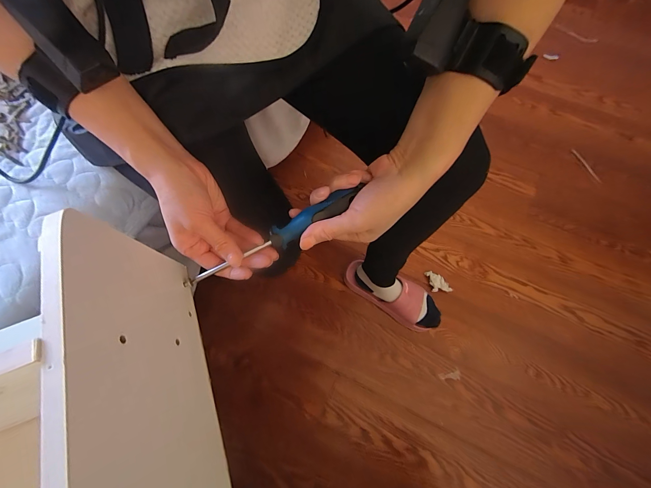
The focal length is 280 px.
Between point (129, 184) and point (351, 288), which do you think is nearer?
point (129, 184)

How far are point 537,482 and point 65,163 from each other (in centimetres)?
101.5

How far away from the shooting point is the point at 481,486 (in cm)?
59.4

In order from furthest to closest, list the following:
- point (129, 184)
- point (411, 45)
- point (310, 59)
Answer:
point (129, 184) → point (310, 59) → point (411, 45)

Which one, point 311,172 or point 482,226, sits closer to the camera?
point 482,226

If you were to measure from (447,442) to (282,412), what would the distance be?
0.371 meters

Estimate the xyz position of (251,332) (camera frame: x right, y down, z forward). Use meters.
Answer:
(-0.178, 0.214, 0.678)

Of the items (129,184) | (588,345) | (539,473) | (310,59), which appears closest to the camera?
(310,59)

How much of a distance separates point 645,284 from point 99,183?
1157mm

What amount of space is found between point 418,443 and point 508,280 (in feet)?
1.454

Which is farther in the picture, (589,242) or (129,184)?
(589,242)

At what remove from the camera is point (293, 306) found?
71.0 cm

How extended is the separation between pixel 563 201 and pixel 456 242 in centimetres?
33.0

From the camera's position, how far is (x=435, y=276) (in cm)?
71.1

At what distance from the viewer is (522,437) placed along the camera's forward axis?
2.028 feet

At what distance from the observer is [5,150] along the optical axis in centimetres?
36.9

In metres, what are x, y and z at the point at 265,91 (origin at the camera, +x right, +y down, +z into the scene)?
(-0.067, -0.171, 0.315)

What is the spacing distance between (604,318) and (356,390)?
2.064ft

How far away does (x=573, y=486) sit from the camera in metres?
0.588

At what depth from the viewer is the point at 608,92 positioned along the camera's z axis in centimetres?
87.4

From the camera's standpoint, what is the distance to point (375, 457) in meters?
0.614

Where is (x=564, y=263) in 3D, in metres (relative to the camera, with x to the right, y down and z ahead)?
(0.617, 0.050, 0.727)

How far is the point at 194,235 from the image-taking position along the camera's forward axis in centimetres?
28.2
